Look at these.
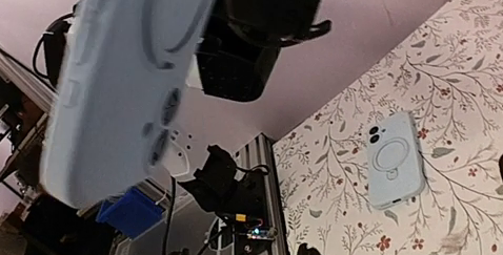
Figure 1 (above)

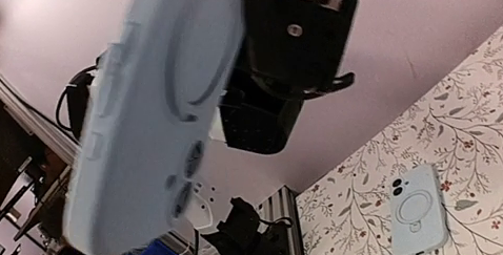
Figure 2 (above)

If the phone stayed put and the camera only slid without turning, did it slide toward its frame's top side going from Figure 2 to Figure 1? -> No
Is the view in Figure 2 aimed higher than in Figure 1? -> Yes
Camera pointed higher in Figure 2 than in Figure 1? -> Yes
